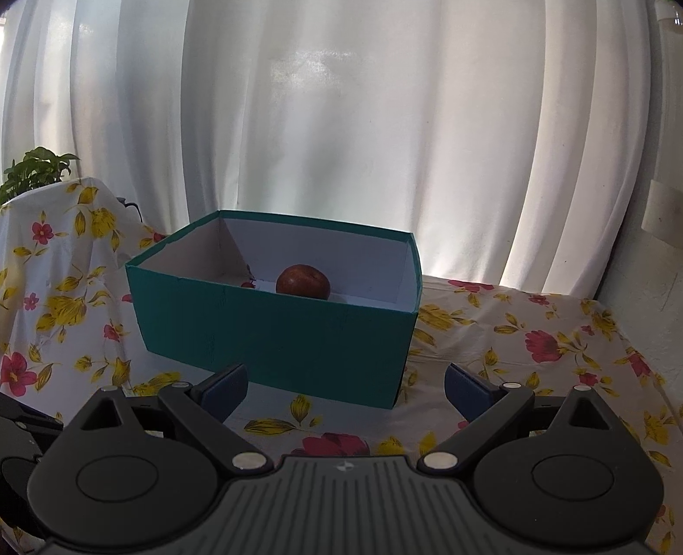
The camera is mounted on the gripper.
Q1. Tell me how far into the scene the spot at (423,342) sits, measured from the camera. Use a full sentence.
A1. The camera is separated from the spot at (423,342) by 38.7 centimeters.

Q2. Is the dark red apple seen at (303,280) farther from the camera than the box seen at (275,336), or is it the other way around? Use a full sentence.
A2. Of the dark red apple seen at (303,280) and the box seen at (275,336), the one sitting further away is the dark red apple.

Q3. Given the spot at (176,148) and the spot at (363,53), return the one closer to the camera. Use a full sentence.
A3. Comparing the spot at (176,148) with the spot at (363,53), the nearer to the camera is the spot at (363,53).

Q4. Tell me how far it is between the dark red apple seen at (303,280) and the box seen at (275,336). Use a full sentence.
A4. Between the dark red apple seen at (303,280) and the box seen at (275,336), the distance is 13.7 centimeters.

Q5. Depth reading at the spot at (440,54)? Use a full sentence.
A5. The spot at (440,54) appears at a camera distance of 38.7 centimeters.

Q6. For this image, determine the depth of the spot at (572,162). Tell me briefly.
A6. The spot at (572,162) is at a depth of 40.8 centimeters.

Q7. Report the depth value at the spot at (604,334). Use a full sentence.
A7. The spot at (604,334) has a depth from the camera of 42.4 centimeters.

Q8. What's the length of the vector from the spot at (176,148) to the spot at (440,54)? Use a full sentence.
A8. The spot at (440,54) lies at a distance from the spot at (176,148) of about 51.3 centimeters.

